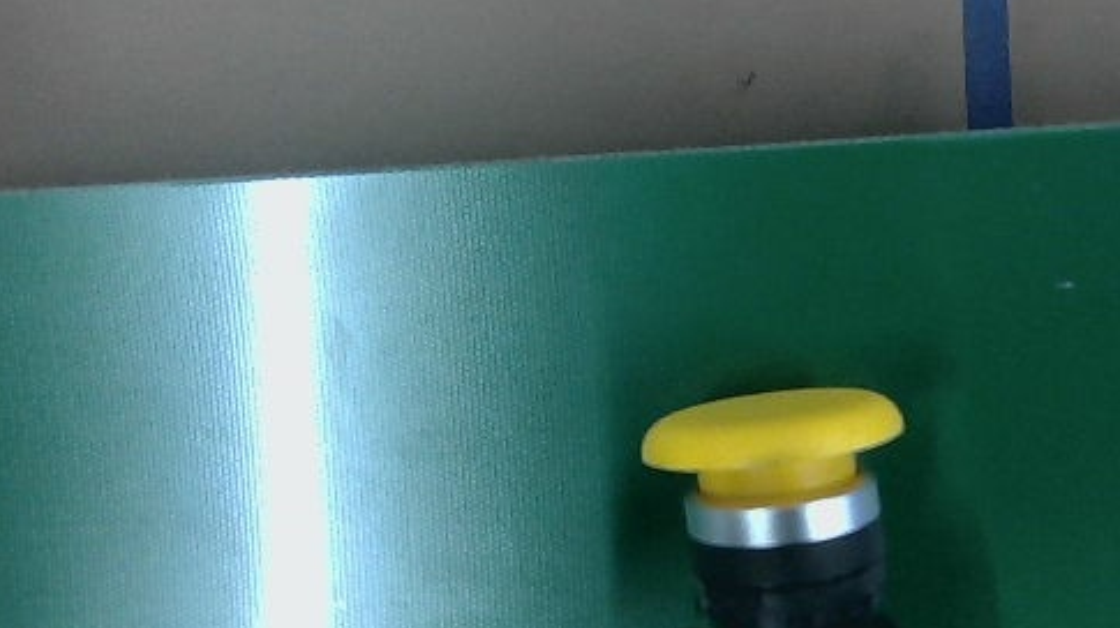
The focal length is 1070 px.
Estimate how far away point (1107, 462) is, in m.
0.18
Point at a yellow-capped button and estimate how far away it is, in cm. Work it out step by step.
Pixel: (767, 449)
Edge pixels: (645, 461), (896, 436)
Size in pixels = √((896 − 645)² + (461 − 436)²) = 252 px
Actual size ≈ 4.0 cm
Distance = focal length × actual size / size in pixels = 1070 × 4.0 / 252 = 17.0 cm
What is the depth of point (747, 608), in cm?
16.4
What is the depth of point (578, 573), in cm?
18.4
